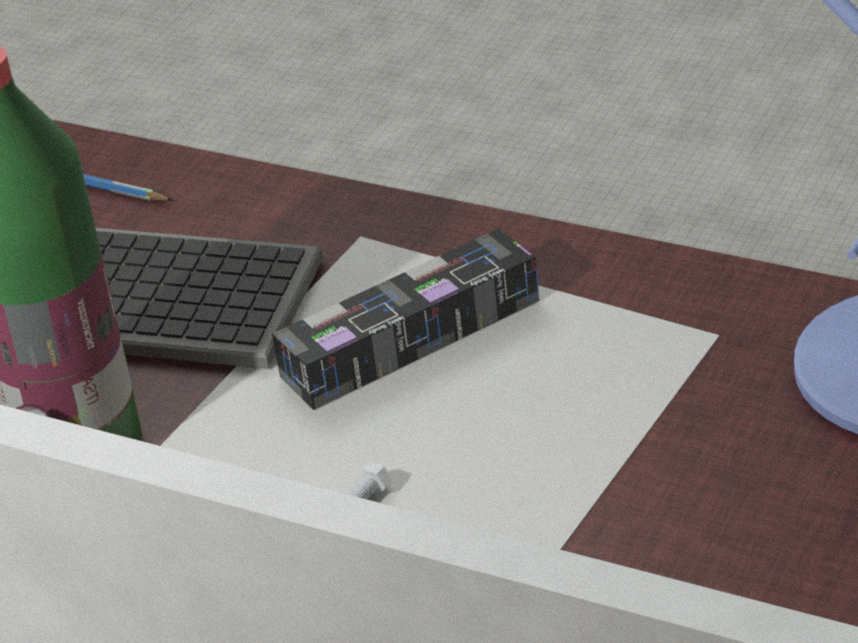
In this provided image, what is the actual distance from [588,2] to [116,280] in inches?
86.86

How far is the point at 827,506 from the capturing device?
4.984 feet

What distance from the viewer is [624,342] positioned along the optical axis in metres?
1.666

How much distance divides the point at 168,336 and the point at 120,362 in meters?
0.116

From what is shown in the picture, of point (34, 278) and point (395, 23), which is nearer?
point (34, 278)

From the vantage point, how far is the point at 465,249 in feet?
5.587

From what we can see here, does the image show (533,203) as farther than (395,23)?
No

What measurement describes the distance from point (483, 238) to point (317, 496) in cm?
83.5

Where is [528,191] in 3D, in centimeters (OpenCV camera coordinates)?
(14.4, -18.8, 346.0)

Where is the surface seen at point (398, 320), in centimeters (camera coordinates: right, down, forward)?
(-2.1, -0.1, 164.6)

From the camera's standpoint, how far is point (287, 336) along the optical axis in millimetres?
1644

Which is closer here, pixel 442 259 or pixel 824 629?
pixel 824 629

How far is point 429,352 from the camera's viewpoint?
1.676 meters

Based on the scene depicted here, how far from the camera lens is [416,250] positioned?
1776mm

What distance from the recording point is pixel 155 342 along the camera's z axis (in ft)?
5.565

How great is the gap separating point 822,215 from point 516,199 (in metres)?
0.437

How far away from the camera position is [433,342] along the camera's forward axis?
5.489 feet

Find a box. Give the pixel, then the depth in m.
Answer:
[405,318], 1.647 m
